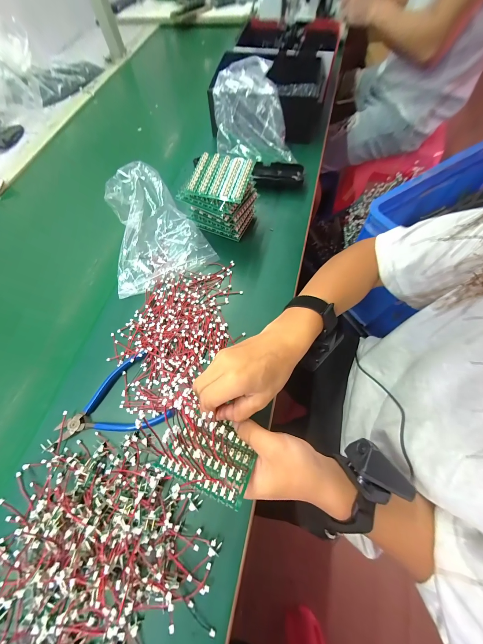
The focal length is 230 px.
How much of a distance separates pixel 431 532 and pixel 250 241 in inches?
17.82

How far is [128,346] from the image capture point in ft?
1.14

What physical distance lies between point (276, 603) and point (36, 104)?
1800 millimetres

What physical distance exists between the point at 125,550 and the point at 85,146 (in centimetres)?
140.9

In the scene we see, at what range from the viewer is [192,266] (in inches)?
15.96

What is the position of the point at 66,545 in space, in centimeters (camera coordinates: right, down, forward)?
(-18.6, 23.9, 24.6)

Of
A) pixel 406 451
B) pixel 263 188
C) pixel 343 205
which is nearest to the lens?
pixel 406 451

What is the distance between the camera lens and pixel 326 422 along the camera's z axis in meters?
0.46

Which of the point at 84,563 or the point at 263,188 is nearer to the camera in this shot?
the point at 84,563

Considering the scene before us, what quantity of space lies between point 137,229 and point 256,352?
316 millimetres

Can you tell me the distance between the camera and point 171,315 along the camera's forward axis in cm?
35.5

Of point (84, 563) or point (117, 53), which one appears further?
point (117, 53)

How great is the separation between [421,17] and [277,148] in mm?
1315

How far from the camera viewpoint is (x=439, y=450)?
262 mm

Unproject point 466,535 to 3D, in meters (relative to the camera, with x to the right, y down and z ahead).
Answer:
(0.219, 0.207, 0.224)

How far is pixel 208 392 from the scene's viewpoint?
0.23m

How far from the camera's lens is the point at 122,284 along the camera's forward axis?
0.38 m

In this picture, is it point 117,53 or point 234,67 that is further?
point 117,53

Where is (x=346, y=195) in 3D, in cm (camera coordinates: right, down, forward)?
(61.0, -73.6, 134.3)

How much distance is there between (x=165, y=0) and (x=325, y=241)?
1322 mm

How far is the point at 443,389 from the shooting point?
281 mm

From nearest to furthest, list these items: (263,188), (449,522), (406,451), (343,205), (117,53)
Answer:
1. (449,522)
2. (406,451)
3. (263,188)
4. (117,53)
5. (343,205)

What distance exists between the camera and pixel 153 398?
0.32m
